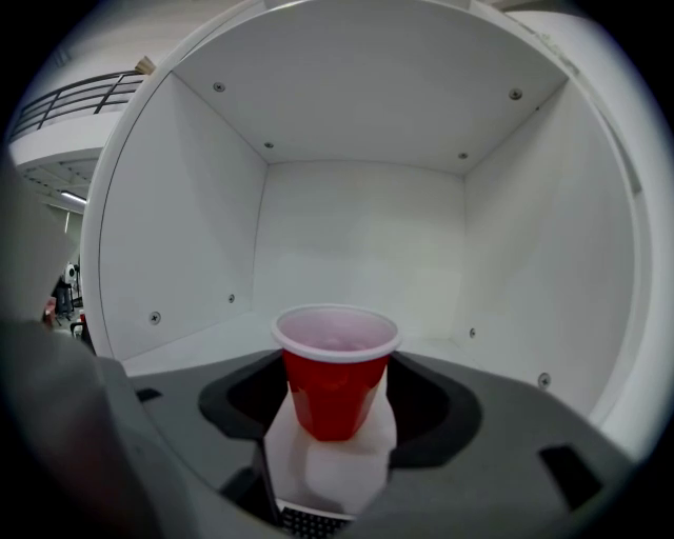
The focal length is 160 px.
The camera sees point <281, 126> at a depth of 178 mm.
The image puts point <300, 247> at a depth of 272 mm.
The distance from the camera to point <331, 212> comes out to 264 mm.
The image puts point <236, 186> at a depth of 211 mm.
Looking through the camera, point <410, 236> is about 249 mm away.
From where the picture was taken, point <425, 368> is about 59 mm away.
